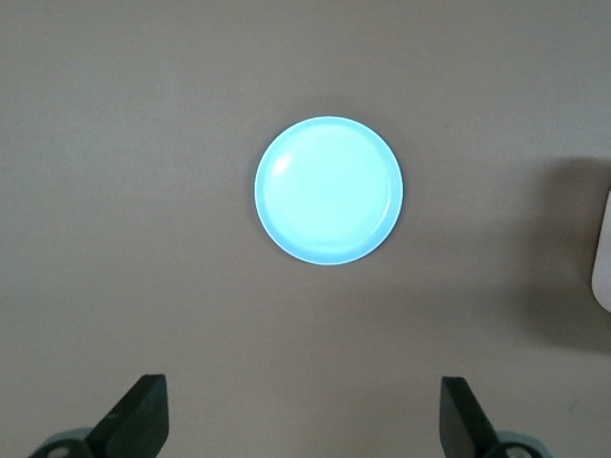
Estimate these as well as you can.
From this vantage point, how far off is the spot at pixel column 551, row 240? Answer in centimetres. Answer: 59.8 cm
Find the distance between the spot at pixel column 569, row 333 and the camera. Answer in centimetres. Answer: 60.8 cm
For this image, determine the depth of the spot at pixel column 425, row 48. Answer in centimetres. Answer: 58.1 cm
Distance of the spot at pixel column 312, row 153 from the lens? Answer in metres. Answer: 0.590 m
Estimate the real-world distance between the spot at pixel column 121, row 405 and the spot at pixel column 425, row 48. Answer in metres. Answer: 0.568 m
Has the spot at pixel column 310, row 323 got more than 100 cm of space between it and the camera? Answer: No
